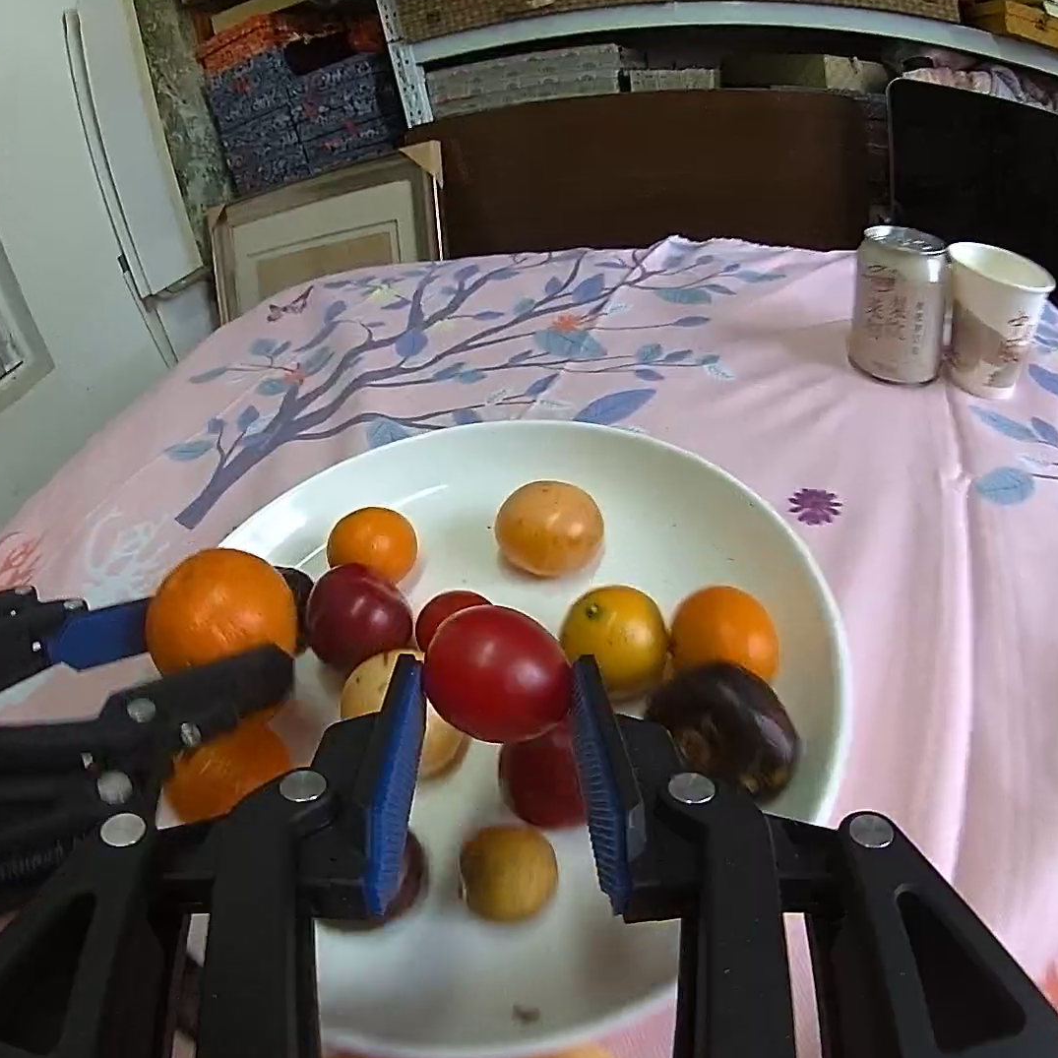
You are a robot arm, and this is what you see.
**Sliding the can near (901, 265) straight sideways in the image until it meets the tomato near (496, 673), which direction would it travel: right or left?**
left

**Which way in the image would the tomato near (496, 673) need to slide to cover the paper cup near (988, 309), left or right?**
right

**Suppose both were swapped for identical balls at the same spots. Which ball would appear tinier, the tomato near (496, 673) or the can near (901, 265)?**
the can

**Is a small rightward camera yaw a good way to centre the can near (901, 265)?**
yes

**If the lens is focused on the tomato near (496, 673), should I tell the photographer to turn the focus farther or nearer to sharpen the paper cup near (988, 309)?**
farther

